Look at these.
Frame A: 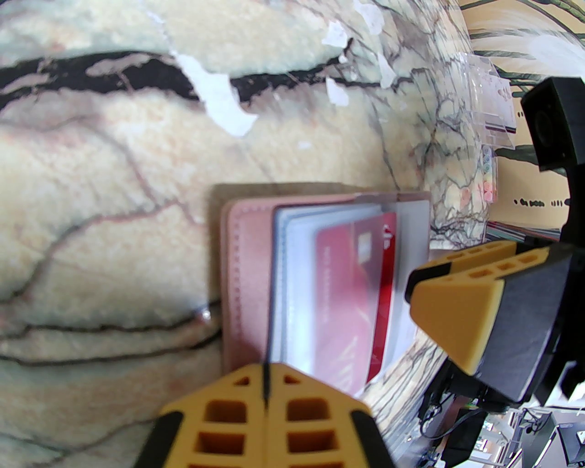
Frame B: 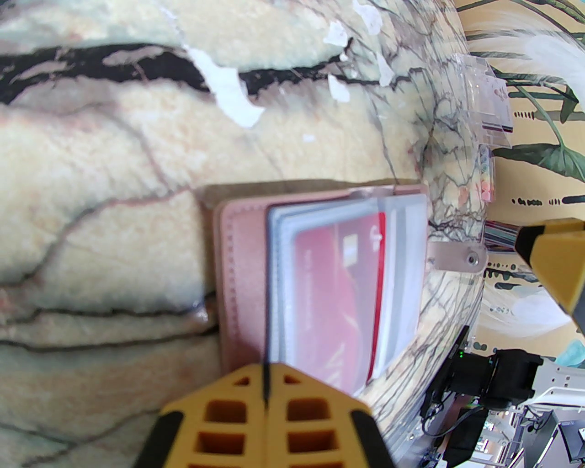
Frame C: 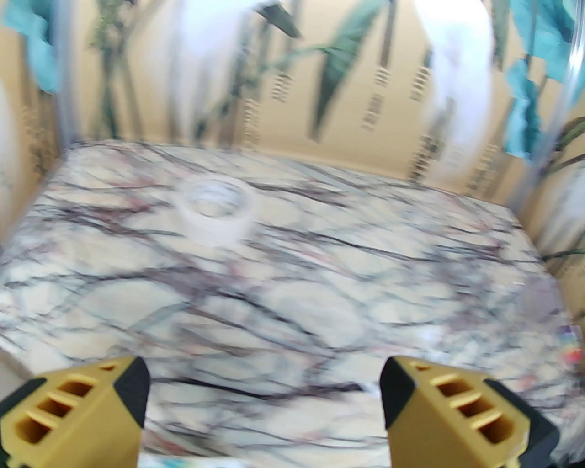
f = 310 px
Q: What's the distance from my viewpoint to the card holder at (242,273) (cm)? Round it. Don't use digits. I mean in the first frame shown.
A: eight centimetres
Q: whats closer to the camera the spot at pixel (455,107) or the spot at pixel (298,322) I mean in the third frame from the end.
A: the spot at pixel (298,322)
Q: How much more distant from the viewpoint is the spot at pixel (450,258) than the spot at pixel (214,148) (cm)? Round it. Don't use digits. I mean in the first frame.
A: five centimetres
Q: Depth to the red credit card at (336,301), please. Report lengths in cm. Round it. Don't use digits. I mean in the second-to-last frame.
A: ten centimetres
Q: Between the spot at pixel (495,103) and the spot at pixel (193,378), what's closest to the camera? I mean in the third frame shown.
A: the spot at pixel (193,378)
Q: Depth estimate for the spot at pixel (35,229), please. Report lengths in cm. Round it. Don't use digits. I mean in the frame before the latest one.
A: five centimetres
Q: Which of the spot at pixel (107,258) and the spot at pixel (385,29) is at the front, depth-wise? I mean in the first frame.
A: the spot at pixel (107,258)
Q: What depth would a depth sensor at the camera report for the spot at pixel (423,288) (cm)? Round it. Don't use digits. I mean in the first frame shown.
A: ten centimetres
